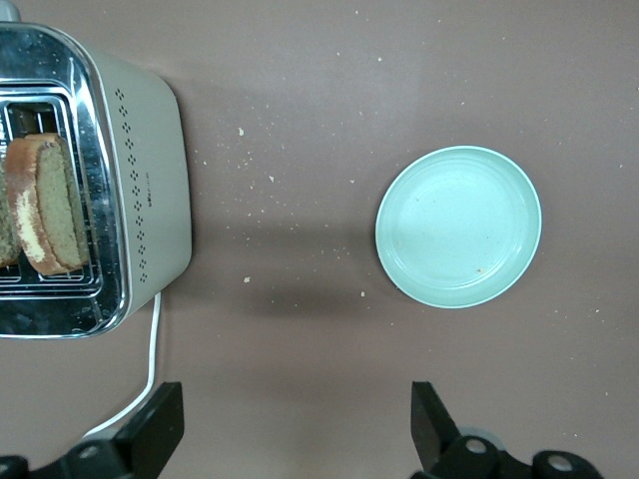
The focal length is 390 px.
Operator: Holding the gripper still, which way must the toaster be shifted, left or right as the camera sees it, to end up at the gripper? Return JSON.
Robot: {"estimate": "right"}
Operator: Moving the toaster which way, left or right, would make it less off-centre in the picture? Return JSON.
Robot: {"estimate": "right"}
